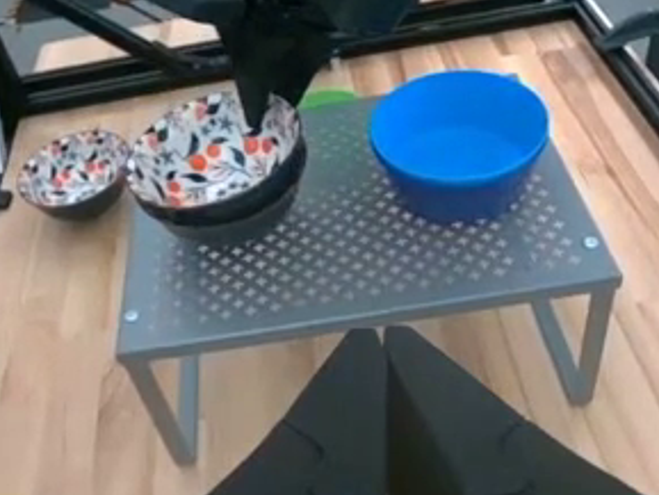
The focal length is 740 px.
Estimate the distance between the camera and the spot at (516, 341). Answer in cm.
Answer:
61.9
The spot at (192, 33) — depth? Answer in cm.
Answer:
101.4
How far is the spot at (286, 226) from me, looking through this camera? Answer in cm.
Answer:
52.3
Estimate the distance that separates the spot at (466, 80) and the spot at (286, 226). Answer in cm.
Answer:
16.8
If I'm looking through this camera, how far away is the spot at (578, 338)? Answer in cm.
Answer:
60.8
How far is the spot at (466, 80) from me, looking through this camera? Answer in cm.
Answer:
53.7
